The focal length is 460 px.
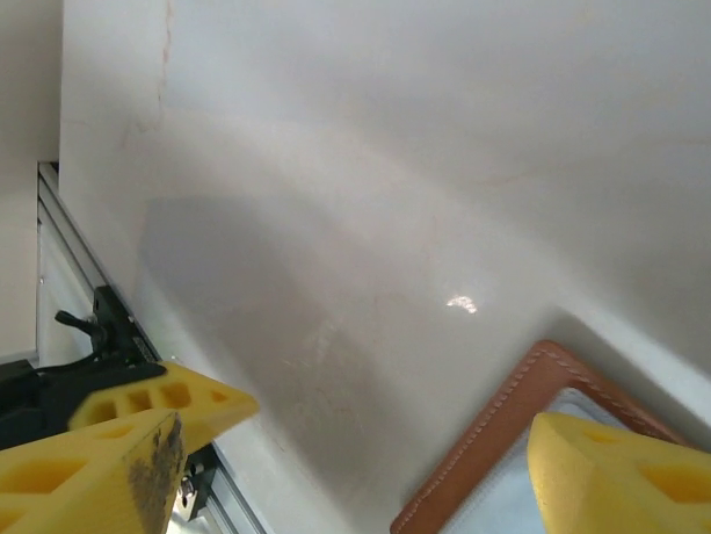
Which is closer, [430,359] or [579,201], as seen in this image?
[579,201]

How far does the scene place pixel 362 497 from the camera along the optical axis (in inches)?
7.64

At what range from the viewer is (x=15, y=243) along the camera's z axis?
1.758 ft

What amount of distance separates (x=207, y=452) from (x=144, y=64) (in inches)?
10.00

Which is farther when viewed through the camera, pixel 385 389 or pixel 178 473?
pixel 385 389

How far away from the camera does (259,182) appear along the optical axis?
21.9 centimetres

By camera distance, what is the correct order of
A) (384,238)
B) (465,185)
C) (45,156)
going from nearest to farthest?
1. (465,185)
2. (384,238)
3. (45,156)

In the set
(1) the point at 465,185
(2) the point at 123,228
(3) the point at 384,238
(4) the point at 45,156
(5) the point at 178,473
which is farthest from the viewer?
(4) the point at 45,156

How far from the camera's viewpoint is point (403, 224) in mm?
162

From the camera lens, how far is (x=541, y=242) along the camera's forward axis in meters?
0.129

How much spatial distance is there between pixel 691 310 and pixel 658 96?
0.050m

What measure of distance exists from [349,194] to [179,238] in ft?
0.505

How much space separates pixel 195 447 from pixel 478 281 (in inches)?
4.99

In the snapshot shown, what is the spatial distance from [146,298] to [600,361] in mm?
307

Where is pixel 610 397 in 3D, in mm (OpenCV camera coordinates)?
(66, 34, 117)

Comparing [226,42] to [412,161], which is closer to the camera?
[412,161]

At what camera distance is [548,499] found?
0.280 ft

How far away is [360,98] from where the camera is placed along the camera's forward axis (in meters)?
0.169

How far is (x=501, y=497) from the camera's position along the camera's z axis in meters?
0.147

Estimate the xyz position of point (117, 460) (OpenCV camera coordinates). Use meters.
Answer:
(-0.036, 0.030, 0.069)

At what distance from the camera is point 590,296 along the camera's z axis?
121mm

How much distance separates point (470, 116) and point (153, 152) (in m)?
0.233

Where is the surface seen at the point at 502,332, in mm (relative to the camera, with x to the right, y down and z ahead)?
(45, 20, 140)
